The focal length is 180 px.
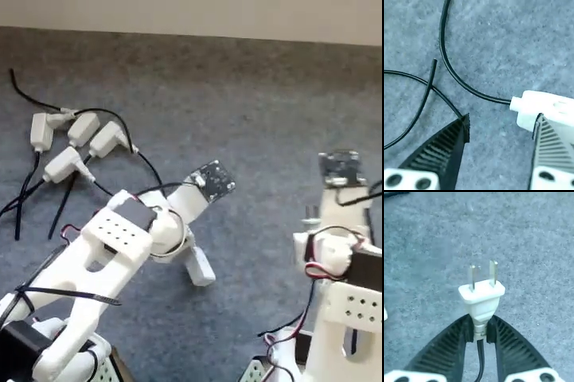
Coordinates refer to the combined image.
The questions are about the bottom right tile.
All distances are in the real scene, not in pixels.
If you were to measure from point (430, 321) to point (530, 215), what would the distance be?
0.17 metres

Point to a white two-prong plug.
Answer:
[481, 295]

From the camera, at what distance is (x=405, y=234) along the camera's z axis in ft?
0.69

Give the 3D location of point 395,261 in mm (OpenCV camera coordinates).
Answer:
(-93, -29, 210)

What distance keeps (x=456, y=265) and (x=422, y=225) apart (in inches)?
2.29

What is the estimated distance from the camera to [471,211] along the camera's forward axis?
0.21 meters

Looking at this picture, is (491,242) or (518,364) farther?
(491,242)

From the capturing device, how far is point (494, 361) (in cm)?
22.1

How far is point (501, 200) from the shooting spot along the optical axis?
0.699 feet

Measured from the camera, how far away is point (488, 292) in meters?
0.10

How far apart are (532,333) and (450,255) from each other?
0.14 metres

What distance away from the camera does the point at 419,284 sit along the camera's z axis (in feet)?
0.69

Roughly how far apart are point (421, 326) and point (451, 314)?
3.7 centimetres

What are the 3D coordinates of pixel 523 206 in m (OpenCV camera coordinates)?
(0.055, -0.099, 0.215)

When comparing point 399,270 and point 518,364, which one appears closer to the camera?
point 518,364

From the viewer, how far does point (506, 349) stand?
9.2cm

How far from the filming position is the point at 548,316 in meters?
0.22
